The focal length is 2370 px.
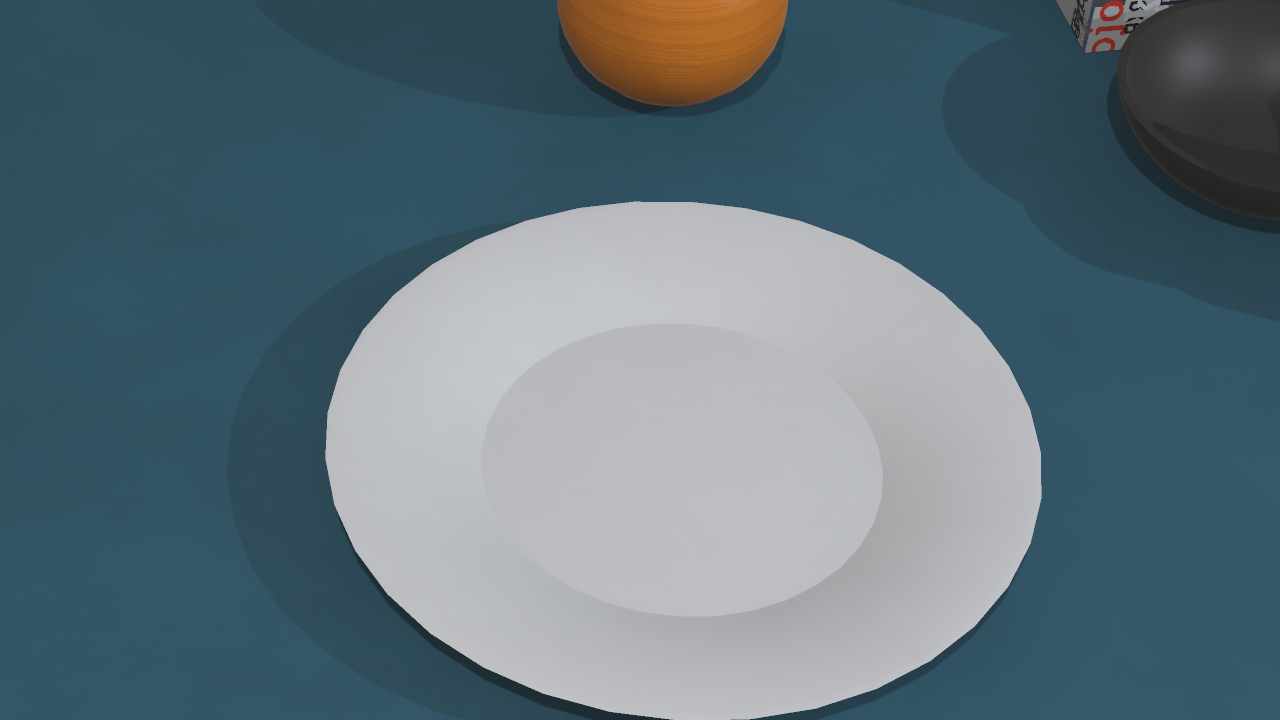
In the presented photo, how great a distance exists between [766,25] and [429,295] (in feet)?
0.48

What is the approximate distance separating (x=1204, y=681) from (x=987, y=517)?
0.234ft

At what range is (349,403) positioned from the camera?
65.8cm

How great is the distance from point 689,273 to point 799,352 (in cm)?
4.2

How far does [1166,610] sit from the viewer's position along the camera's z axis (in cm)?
63.9

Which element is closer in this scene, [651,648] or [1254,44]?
[651,648]

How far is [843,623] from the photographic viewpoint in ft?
2.02

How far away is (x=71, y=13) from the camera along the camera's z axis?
2.642 feet

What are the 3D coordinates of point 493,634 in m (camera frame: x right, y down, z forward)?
(-0.037, 0.070, 0.603)

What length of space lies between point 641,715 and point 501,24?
0.31 meters

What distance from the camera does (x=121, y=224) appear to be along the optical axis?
729 millimetres

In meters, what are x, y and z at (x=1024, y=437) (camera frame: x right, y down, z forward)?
(0.108, 0.022, 0.662)

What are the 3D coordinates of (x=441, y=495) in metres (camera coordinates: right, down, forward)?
(-0.054, 0.037, 0.643)

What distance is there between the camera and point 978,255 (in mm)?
740

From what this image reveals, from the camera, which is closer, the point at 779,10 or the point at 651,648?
the point at 651,648

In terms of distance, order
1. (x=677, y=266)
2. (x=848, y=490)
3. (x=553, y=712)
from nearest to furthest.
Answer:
(x=553, y=712)
(x=848, y=490)
(x=677, y=266)

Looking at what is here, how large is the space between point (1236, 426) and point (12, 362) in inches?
14.02

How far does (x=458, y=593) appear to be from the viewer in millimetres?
614

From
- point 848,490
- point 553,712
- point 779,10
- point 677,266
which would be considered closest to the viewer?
point 553,712

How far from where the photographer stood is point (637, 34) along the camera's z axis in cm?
74.1

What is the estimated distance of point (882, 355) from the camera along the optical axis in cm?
69.0

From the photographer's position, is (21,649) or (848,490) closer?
(21,649)

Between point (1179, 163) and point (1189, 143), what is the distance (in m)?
0.05
